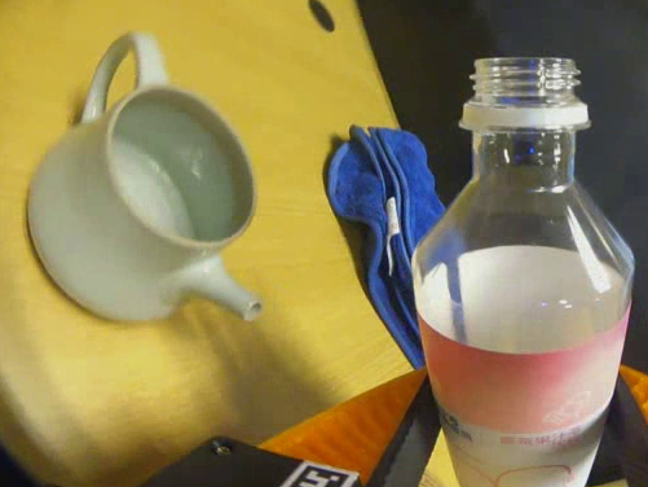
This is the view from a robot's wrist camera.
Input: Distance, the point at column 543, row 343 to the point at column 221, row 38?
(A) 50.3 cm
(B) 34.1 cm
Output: B
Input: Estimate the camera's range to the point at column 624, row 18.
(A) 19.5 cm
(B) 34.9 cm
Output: B
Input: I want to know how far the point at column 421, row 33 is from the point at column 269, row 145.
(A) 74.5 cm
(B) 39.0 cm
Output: B
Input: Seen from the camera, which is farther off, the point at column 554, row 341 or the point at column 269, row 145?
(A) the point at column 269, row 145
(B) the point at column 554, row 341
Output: A
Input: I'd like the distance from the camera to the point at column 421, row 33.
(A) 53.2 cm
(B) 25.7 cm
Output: A
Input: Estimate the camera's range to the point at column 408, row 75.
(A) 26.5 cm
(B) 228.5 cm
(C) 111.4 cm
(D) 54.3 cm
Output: D
